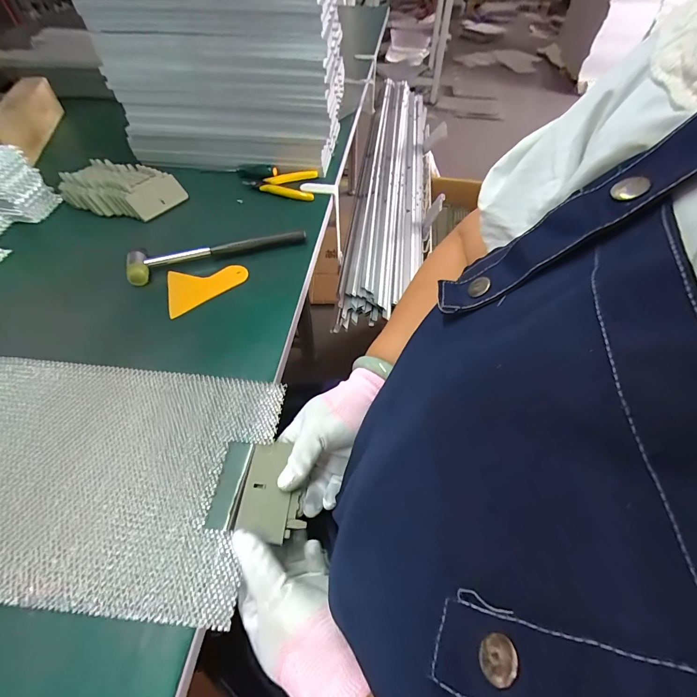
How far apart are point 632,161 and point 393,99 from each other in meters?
1.235

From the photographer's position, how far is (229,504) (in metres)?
0.308

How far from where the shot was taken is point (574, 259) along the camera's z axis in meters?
0.176

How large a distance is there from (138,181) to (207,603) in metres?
0.573

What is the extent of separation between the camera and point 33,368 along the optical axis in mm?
373

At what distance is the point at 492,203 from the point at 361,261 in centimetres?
44.2

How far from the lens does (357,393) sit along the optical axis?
1.091 feet

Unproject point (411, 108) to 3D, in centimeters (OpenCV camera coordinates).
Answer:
(20.7, -78.1, 116.6)

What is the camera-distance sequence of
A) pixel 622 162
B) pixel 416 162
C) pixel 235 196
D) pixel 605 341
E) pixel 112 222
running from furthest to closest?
pixel 416 162 > pixel 235 196 > pixel 112 222 > pixel 622 162 > pixel 605 341

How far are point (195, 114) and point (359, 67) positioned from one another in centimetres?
65.5

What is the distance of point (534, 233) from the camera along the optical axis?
0.641 ft

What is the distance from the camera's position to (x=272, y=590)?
9.79 inches

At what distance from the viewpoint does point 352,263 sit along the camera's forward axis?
693 mm

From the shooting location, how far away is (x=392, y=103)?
45.68 inches

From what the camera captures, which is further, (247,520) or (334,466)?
(334,466)

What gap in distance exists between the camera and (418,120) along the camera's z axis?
1.128 m

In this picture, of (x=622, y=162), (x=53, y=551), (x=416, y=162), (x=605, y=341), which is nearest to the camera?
(x=605, y=341)

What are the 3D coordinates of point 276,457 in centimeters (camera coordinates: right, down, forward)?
(-6.7, 10.2, 33.4)

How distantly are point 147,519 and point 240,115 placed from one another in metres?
0.565

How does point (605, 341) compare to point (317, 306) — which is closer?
point (605, 341)

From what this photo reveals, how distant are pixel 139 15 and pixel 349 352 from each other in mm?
600

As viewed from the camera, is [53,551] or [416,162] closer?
[53,551]

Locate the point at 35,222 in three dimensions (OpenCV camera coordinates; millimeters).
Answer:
(-475, -191, 543)
